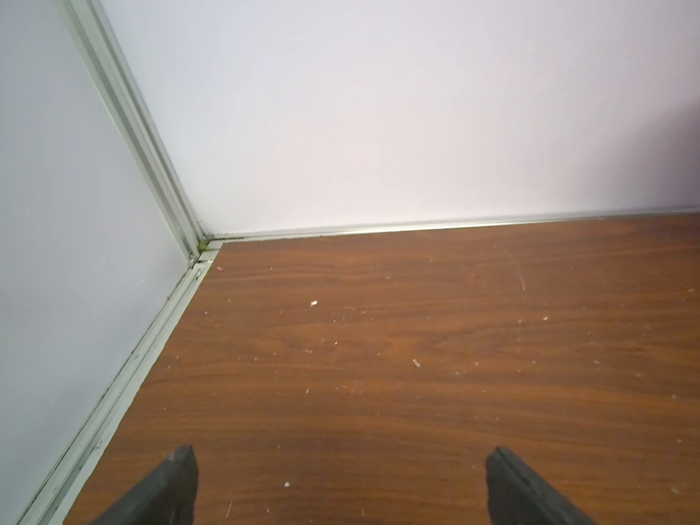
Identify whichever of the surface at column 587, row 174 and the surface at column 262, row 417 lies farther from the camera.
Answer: surface at column 587, row 174
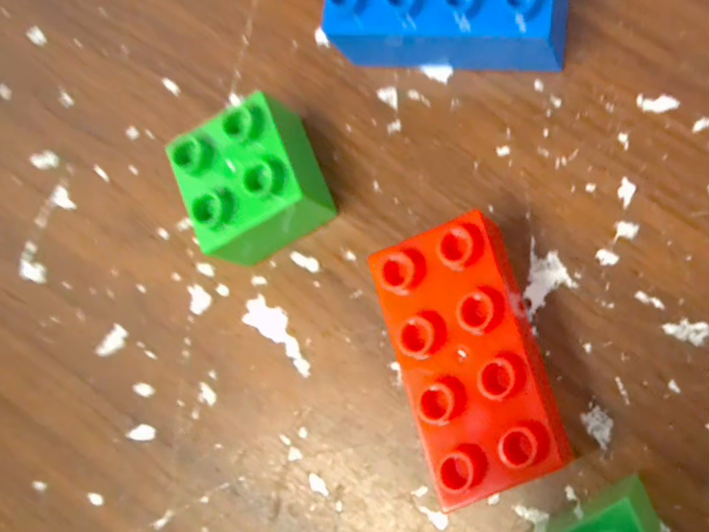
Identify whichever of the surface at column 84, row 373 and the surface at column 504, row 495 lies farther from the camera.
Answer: surface at column 84, row 373
